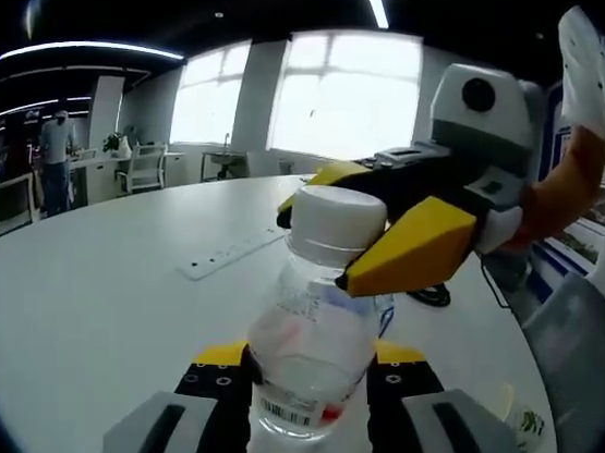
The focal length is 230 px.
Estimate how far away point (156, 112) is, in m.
3.495
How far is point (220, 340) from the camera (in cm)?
21.6
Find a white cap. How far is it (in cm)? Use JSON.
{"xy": [336, 222], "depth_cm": 6.8}
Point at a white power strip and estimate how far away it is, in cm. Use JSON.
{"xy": [197, 267], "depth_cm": 33.6}
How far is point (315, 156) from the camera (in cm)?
257.7
